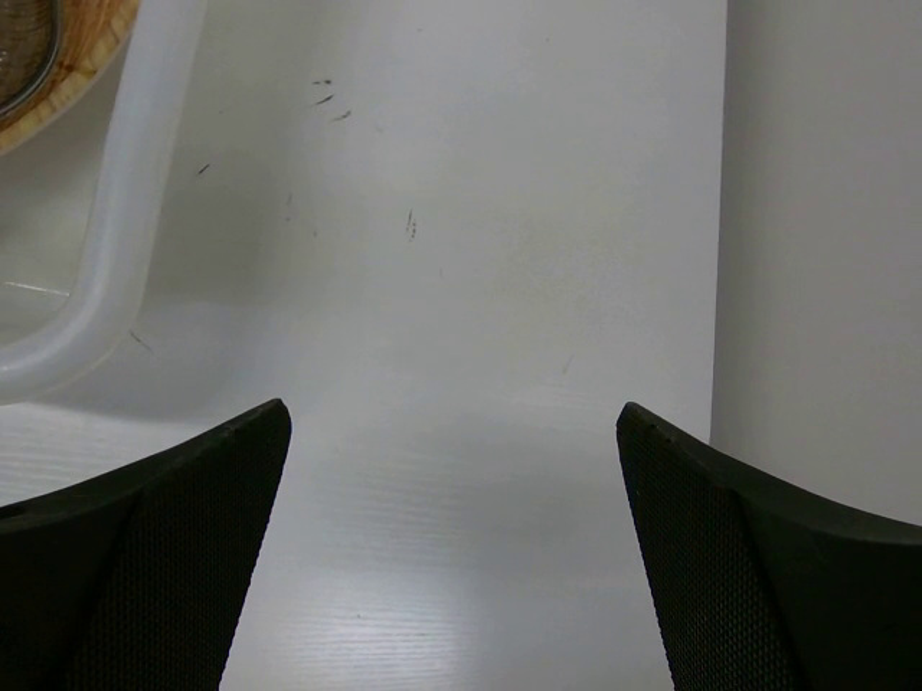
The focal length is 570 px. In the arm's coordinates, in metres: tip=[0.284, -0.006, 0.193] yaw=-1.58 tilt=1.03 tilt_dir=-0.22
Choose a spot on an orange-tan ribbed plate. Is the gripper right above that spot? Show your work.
Orange-tan ribbed plate: at (94, 25)
Going straight down, the gripper lands at: (361, 414)
Error right in the image: about -0.137 m
Error up in the image: about 0.185 m
Image right, in the arm's axes = (cos(yaw), sin(yaw)) = (cos(-1.58), sin(-1.58)) = (-0.009, -1.000)
Image up, in the arm's axes = (-sin(yaw), cos(yaw)) = (1.000, -0.009)
Move = error right * image right + error up * image up = -0.137 * (-0.009, -1.000) + 0.185 * (1.000, -0.009) = (0.186, 0.135) m
New position = tip + move = (0.284, -0.006) + (0.186, 0.135) = (0.470, 0.129) m
Length of the move = sqrt(0.186^2 + 0.135^2) = 0.230 m
Lined up (within 0.02 m)? 0.230 >= 0.02, so no
